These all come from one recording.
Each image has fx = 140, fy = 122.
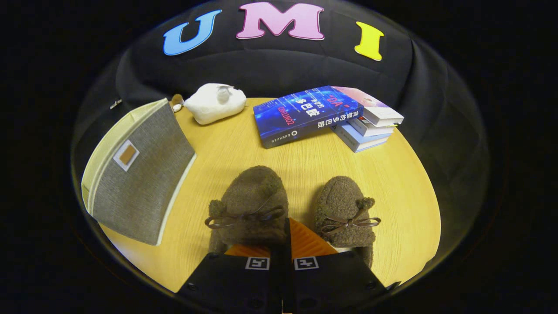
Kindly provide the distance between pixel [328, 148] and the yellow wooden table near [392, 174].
Approx. 18.5 centimeters
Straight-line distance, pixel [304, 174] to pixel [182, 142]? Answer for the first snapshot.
Approx. 26.6 centimeters
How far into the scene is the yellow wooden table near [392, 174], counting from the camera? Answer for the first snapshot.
Approx. 27.4 centimeters
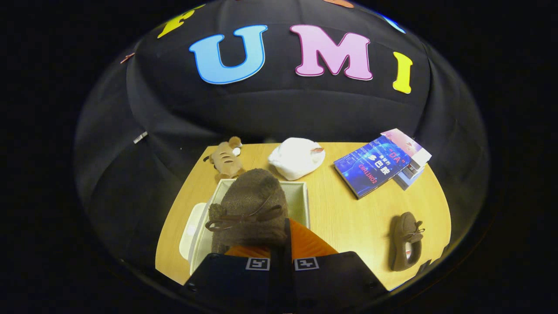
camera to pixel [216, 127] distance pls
Approx. 65.0 centimeters
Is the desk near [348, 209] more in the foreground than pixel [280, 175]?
Yes
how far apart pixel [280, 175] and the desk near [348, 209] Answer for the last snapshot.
Approx. 26.6 centimeters
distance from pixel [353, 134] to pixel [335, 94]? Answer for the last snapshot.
Approx. 27.1 centimeters
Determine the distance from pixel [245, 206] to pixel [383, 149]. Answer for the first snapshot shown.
Approx. 39.4 centimeters
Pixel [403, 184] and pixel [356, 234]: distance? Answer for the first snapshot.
Approx. 25.1 centimeters
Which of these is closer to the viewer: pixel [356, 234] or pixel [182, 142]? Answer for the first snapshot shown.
Pixel [356, 234]
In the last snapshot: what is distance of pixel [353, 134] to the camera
Approx. 66.9 centimeters
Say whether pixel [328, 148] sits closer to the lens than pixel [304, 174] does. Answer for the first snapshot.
No
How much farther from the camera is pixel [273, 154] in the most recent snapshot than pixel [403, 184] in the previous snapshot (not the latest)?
19.4 centimeters
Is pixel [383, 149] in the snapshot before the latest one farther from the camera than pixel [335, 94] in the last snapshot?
No
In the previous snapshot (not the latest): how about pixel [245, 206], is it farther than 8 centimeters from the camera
Yes
